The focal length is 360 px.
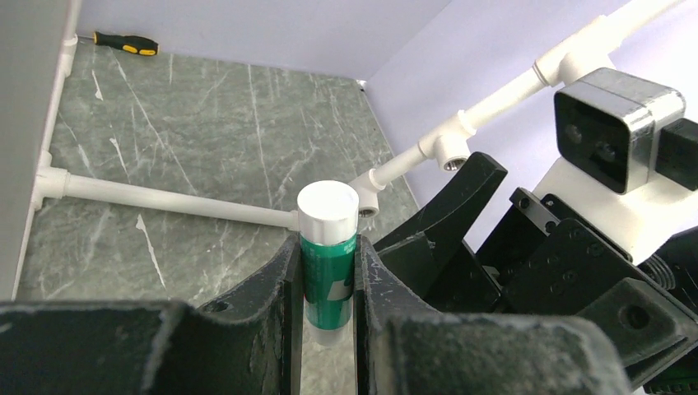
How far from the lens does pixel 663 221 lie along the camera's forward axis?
14.3 centimetres

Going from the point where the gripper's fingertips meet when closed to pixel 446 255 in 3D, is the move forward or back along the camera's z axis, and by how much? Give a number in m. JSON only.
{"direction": "forward", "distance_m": 0.052}

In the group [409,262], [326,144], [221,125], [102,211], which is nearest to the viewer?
[409,262]

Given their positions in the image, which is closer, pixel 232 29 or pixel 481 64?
pixel 232 29

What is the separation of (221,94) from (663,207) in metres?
0.626

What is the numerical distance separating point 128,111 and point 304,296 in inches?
19.71

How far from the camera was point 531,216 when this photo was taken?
18.1 cm

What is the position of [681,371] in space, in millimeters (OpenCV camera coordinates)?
(188, 97, 199)

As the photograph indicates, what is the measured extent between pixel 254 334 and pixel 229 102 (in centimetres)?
63.0

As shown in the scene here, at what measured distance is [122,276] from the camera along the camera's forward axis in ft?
1.357

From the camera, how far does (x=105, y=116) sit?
0.478m

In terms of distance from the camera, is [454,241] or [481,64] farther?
[481,64]

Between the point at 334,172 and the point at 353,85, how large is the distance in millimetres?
308

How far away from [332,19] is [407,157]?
15.78 inches

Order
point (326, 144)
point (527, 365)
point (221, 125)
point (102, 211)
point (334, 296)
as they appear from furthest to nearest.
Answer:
1. point (326, 144)
2. point (221, 125)
3. point (102, 211)
4. point (334, 296)
5. point (527, 365)

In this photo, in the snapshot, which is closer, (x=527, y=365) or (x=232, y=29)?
(x=527, y=365)

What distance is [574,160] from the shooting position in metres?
0.166

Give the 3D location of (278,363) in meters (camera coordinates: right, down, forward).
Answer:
(-0.016, 0.039, 0.084)

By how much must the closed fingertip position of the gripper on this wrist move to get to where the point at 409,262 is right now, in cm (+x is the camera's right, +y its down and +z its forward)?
(4.0, 1.7, 4.5)

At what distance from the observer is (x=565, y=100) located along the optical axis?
152mm

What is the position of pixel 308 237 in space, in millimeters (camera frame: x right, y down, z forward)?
(-13, 12, 113)

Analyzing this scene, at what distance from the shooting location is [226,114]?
0.613m

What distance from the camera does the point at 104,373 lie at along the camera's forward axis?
1.20 inches

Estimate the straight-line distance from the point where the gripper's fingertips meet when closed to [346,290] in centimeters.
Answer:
2.7

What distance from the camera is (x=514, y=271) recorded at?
0.622 feet

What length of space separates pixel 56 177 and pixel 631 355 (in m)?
0.495

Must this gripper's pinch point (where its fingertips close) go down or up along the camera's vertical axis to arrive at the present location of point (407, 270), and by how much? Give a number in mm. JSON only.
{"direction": "down", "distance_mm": 22}
